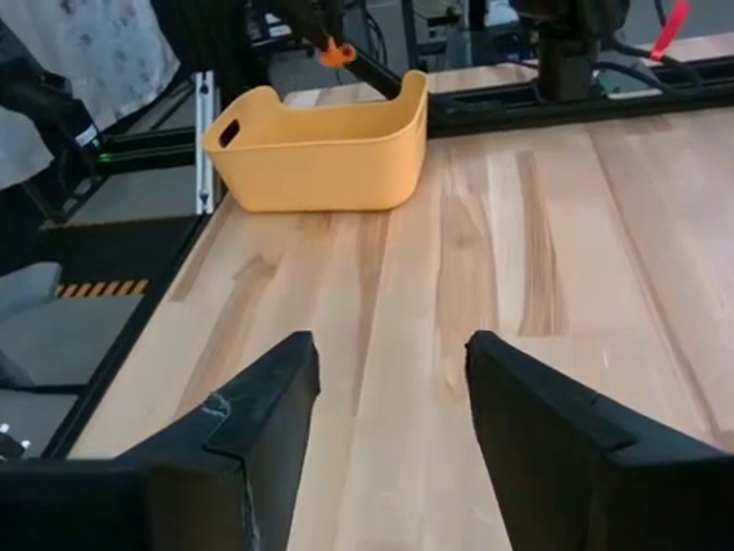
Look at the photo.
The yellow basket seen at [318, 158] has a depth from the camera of 422 mm.
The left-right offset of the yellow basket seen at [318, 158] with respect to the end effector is 39 mm to the left.
